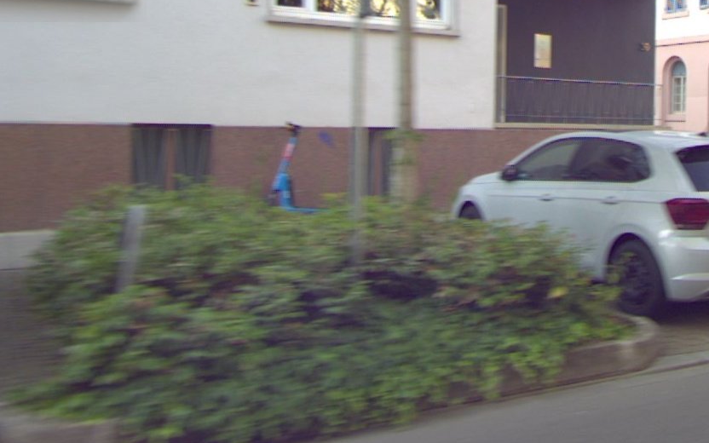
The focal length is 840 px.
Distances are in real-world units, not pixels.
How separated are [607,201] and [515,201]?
1.29 metres

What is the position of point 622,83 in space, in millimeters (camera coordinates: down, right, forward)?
(-2668, 5437, 16343)

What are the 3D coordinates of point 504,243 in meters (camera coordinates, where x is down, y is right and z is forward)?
(0.14, 1.00, 5.53)

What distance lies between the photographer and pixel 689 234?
19.5ft

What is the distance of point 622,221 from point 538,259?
148 centimetres

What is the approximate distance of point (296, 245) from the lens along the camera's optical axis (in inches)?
199

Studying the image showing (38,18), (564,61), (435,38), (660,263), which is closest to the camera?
(660,263)

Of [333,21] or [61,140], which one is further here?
[333,21]

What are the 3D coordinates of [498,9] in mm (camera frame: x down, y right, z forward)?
(-3739, 2639, 15045)

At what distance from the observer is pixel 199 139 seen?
11.0 metres

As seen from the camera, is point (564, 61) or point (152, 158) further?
point (564, 61)

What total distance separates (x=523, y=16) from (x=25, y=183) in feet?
30.0

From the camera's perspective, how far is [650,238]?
6.08 m

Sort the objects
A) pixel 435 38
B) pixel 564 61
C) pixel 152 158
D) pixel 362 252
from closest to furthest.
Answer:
1. pixel 362 252
2. pixel 152 158
3. pixel 435 38
4. pixel 564 61

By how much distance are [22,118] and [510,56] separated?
8.60m

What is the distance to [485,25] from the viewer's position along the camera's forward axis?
478 inches

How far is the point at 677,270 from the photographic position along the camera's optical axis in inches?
236

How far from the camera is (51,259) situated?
6.50m

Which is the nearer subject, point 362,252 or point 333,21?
point 362,252

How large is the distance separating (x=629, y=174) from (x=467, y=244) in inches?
70.6

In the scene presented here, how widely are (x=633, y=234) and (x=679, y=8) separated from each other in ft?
88.1

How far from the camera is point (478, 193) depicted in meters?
8.45

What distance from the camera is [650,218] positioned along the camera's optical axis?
6.16 metres
